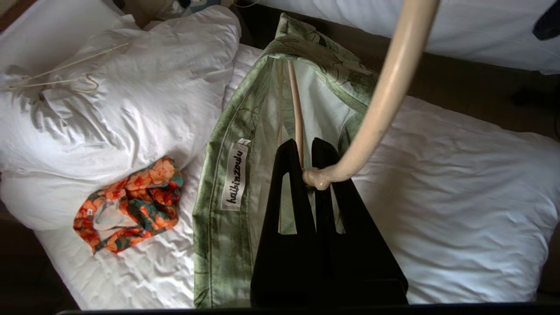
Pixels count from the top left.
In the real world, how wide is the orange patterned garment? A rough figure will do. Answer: approx. 23 centimetres
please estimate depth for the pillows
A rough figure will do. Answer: approx. 91 centimetres
